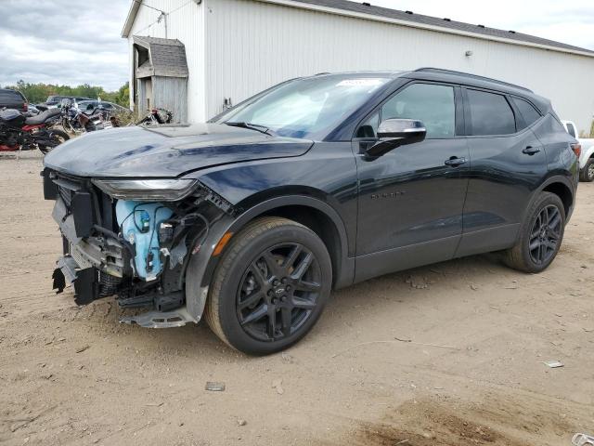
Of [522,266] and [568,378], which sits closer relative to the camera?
[568,378]

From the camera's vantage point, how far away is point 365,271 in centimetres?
361

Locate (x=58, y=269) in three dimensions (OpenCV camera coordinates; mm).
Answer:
(-1586, 312, 3373)

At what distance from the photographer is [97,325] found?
3.51 metres

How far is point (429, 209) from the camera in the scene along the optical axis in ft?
12.7

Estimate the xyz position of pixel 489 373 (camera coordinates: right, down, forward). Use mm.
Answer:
(1207, 940, 3174)

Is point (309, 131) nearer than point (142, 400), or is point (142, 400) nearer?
point (142, 400)

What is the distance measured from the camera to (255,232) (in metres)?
2.98

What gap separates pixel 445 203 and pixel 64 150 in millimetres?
2803

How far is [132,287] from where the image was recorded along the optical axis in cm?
303

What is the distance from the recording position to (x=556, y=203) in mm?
5023

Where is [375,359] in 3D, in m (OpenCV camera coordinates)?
(0.51, 0.88, 3.28)

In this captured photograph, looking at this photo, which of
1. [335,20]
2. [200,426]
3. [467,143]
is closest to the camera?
[200,426]

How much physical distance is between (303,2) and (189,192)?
13643 mm

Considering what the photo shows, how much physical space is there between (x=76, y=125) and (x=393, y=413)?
54.1ft

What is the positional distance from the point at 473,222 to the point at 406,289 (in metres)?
0.83

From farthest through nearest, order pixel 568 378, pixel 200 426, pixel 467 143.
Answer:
1. pixel 467 143
2. pixel 568 378
3. pixel 200 426

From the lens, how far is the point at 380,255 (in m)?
3.65

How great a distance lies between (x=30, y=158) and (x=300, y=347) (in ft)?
38.4

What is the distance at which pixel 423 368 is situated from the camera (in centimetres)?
320

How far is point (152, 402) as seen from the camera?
8.82ft

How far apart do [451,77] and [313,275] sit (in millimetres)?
2142
